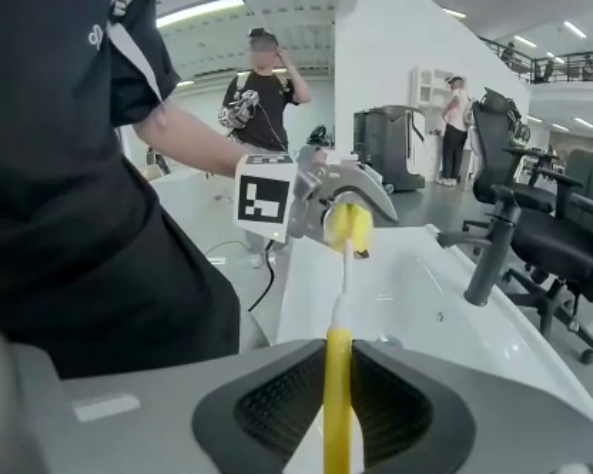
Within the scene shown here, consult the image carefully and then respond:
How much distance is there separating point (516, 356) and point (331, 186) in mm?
348

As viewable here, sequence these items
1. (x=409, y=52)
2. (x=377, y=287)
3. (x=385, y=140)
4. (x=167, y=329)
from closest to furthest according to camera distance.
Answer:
(x=167, y=329)
(x=377, y=287)
(x=385, y=140)
(x=409, y=52)

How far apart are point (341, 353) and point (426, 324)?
13.43 inches

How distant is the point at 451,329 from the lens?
281mm

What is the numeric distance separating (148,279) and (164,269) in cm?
2.2

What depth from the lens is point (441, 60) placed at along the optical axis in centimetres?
241.2

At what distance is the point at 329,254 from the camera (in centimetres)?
48.5

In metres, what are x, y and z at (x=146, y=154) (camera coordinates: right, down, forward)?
(-2.520, -1.311, 3.200)

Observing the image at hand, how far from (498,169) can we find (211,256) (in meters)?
2.499

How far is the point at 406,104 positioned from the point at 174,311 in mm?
3915

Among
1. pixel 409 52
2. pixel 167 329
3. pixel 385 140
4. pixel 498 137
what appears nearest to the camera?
pixel 167 329

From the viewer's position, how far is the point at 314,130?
391.5cm

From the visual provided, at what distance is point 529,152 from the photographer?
676 millimetres

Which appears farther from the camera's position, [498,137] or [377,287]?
[498,137]

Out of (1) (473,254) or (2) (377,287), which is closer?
(2) (377,287)

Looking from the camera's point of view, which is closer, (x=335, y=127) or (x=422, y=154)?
(x=422, y=154)

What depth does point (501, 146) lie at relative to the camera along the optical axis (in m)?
1.013

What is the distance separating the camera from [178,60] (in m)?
3.432

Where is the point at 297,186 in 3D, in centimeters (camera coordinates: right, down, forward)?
(0.0, -5.4, 22.7)

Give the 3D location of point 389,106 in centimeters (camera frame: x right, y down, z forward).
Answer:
(98.8, -147.2, 202.2)

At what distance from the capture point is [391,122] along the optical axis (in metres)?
2.070

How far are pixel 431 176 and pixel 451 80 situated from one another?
173.2cm

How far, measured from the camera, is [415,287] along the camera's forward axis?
1.300ft
